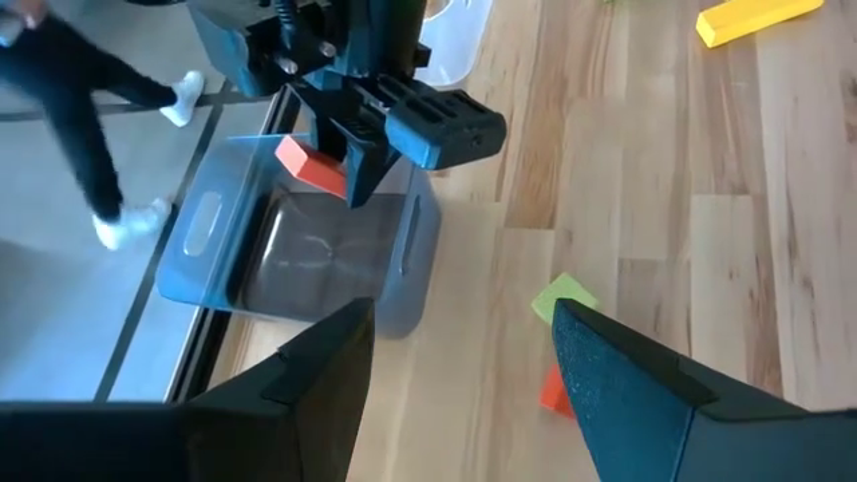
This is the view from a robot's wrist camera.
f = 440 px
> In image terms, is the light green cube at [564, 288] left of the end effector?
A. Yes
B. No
B
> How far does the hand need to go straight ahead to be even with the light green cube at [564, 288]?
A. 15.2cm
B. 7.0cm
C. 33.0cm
A
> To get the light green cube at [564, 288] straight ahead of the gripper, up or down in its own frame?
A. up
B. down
B
